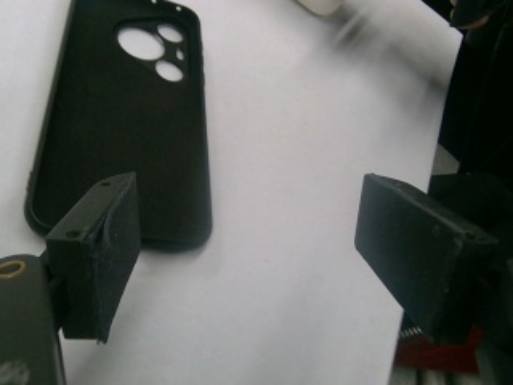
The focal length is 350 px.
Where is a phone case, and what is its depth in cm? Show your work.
Position in the image: (124, 124)
Edges: (45, 123), (204, 123)
Span in the image = 204 - 45 = 159 px
Physical span ≈ 8.2 cm
Depth = focal length × physical span / span in the image = 350 × 8.2 / 159 = 18.1 cm
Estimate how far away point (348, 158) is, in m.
0.243
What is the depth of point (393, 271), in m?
0.088
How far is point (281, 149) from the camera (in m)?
0.220
